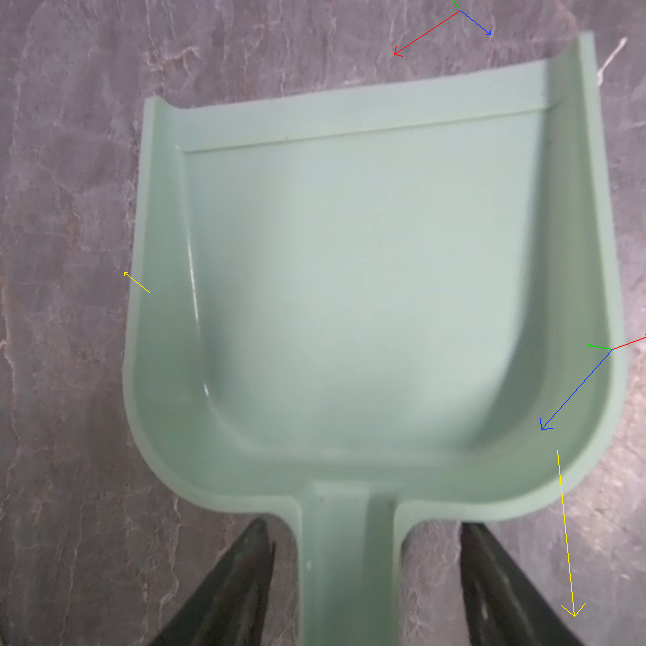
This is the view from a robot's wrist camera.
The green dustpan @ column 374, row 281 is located 2.8 inches from the end effector's fingertips.
